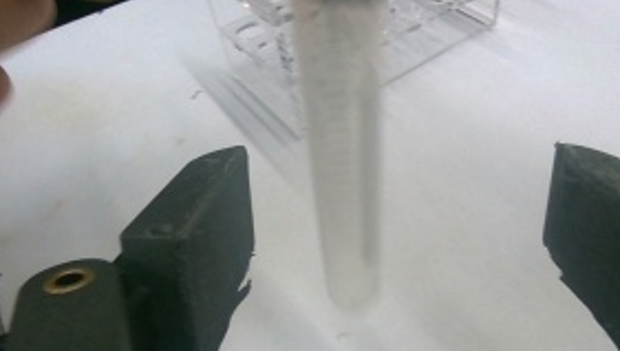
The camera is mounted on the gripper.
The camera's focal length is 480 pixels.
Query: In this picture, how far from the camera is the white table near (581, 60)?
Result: 267 mm
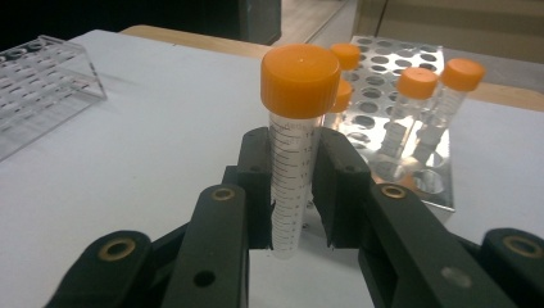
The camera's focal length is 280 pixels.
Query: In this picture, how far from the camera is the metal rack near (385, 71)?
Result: 277 mm
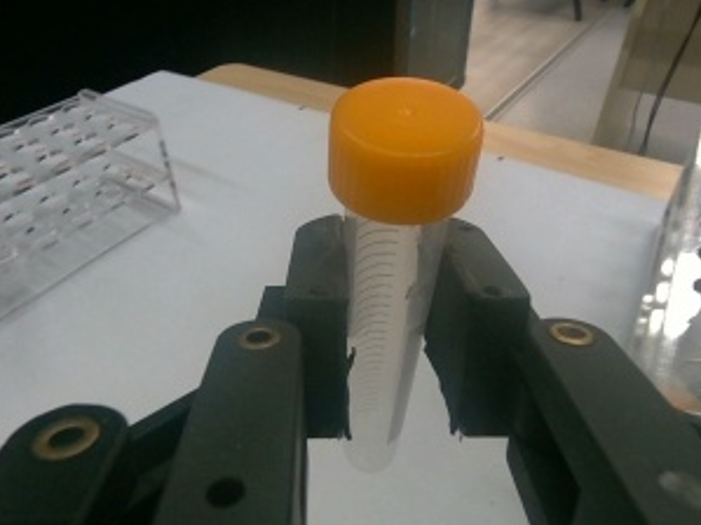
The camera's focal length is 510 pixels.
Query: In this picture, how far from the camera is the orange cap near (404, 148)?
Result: 55 mm
